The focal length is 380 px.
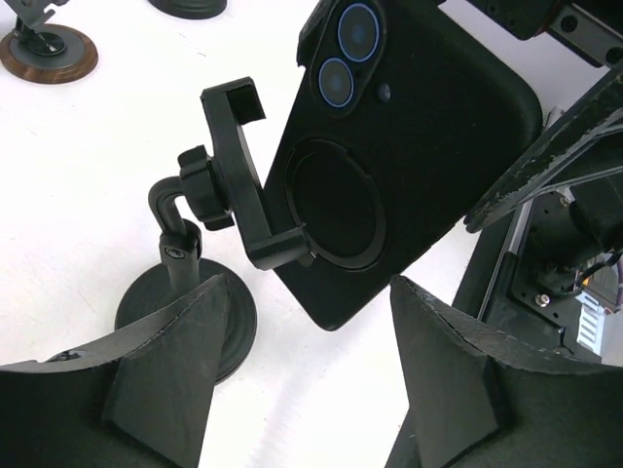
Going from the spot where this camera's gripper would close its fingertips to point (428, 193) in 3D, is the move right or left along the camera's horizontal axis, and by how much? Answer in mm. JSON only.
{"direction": "right", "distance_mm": 39}

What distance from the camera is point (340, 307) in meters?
0.188

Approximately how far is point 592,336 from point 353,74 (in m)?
0.444

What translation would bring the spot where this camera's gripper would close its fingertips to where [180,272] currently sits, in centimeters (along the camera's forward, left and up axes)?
(6.7, 7.4, -0.1)

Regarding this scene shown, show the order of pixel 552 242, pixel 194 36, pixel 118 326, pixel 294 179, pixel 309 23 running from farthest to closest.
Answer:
1. pixel 194 36
2. pixel 552 242
3. pixel 118 326
4. pixel 294 179
5. pixel 309 23

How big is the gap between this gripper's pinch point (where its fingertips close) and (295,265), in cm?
5.3

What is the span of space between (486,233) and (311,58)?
391 millimetres

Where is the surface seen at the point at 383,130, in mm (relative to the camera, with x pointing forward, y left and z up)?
(125, -23, 36)

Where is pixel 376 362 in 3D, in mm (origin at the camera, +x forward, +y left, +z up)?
(346, -57, -110)

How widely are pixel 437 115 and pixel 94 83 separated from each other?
17.29 inches

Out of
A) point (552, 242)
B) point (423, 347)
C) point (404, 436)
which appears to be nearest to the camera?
point (423, 347)

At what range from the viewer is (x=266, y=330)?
0.334 meters

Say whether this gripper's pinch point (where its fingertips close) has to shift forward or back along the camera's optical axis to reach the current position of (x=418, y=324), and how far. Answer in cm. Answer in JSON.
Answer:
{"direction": "back", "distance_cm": 3.9}

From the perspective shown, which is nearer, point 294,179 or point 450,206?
point 450,206

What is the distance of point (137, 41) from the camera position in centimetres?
46.8

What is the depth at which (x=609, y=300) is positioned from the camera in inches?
17.70

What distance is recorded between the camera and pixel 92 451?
0.064 m

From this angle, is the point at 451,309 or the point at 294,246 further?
the point at 294,246

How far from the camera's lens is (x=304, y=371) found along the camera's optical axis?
325 millimetres

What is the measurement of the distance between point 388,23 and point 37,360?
1.057 feet

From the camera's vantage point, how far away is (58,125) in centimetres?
38.2

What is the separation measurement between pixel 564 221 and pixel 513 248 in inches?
2.36

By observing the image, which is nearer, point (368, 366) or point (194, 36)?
point (368, 366)

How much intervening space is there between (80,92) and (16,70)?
63 millimetres

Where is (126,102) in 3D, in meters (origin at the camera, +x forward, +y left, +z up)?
(0.417, 0.207, 0.151)

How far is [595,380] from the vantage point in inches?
1.71

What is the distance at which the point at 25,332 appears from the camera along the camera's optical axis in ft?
0.940
